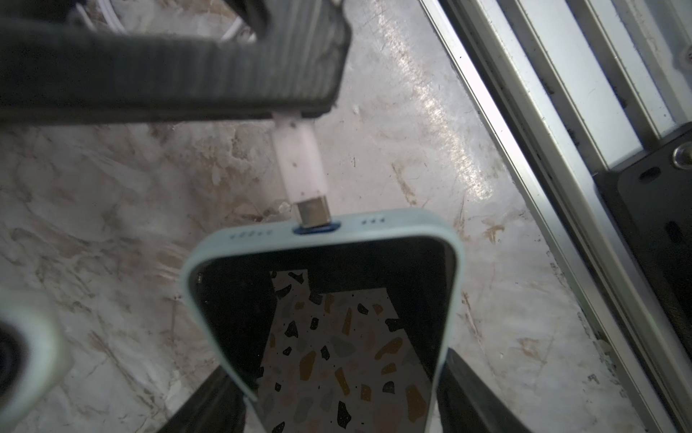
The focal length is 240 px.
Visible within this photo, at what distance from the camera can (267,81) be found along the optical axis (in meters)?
0.045

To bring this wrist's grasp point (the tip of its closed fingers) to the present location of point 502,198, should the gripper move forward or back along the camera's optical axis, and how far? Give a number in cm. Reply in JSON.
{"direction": "forward", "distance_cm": 5.8}

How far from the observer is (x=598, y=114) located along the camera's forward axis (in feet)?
0.470

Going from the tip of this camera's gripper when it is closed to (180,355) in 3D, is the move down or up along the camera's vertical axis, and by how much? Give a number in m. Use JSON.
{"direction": "down", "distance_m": 0.045}

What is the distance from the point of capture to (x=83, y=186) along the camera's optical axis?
185 millimetres

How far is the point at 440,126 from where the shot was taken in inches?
6.04

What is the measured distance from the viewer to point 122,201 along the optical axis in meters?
0.182

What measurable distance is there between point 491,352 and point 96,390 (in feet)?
1.033

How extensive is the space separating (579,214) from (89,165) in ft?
1.121

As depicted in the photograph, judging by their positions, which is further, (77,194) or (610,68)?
(77,194)

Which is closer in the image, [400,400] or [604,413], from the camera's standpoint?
[400,400]

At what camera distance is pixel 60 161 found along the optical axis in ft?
0.607

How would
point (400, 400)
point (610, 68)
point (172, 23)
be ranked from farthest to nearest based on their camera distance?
1. point (172, 23)
2. point (610, 68)
3. point (400, 400)

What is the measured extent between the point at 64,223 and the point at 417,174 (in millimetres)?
271

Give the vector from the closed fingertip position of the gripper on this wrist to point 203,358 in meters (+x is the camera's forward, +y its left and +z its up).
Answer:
(0.093, 0.107, -0.046)

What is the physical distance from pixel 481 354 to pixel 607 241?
102mm

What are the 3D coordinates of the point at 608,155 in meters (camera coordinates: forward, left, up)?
(0.145, -0.159, 0.039)

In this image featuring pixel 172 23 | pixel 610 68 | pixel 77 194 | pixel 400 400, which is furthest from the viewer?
pixel 77 194

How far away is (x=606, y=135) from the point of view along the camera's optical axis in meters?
0.144

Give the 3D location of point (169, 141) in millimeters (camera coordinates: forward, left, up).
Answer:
(173, 123, 56)

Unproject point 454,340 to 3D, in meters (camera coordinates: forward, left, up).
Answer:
(0.166, -0.077, -0.073)

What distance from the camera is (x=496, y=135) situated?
151 mm

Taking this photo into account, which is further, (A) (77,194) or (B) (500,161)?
(A) (77,194)

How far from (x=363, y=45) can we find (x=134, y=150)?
17.6cm

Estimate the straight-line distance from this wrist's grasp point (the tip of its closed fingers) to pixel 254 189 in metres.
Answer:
0.122

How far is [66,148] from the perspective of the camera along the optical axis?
0.602 ft

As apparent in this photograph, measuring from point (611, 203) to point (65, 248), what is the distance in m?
0.385
